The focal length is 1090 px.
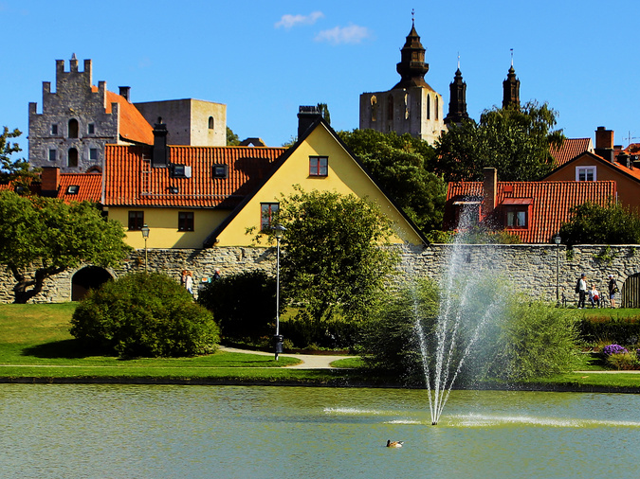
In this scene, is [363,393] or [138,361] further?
[138,361]

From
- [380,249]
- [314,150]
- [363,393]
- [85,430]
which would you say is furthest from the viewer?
[314,150]

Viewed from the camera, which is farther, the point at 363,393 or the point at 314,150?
the point at 314,150

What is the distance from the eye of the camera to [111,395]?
26922 mm

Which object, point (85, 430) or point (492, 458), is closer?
point (492, 458)

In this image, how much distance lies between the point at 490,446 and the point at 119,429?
6.98 metres

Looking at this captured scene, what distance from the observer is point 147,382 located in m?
29.5

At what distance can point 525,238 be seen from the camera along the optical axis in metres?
66.3

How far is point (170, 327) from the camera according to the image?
125 feet

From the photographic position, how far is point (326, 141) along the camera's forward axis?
2292 inches

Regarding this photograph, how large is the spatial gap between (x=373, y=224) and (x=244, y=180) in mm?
22644

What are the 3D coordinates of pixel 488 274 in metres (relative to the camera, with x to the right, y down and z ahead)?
(5.06, 1.04, 32.52)

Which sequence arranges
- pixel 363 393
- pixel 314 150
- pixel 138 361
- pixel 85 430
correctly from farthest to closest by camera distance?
pixel 314 150 > pixel 138 361 > pixel 363 393 > pixel 85 430

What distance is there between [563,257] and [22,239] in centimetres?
2734

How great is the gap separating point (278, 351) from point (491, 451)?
19.3m

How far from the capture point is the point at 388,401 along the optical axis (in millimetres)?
25855

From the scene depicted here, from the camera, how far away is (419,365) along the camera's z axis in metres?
30.4

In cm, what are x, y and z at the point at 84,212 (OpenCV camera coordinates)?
(-1226, -140, 5670)

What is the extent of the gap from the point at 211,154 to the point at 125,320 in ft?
107

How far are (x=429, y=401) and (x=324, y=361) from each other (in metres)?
10.9

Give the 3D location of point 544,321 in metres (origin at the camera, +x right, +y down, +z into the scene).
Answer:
(6.20, 2.27, 29.89)

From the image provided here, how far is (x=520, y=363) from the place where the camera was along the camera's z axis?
2980 centimetres

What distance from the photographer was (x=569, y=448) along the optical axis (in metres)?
18.2
